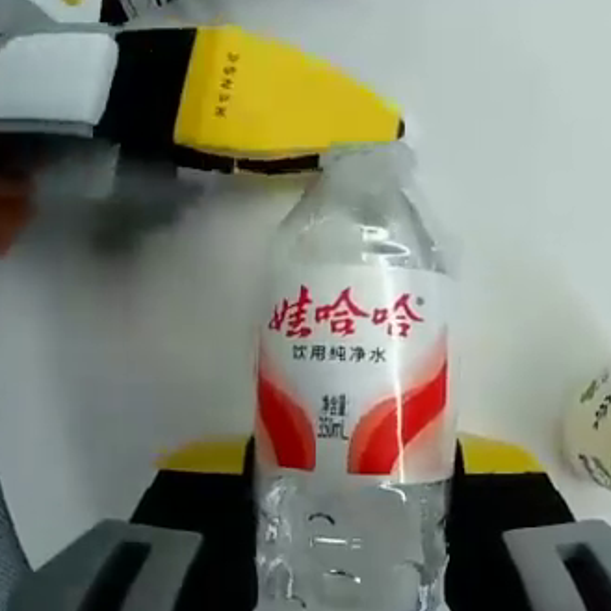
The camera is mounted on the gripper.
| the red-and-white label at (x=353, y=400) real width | 4.2 centimeters |
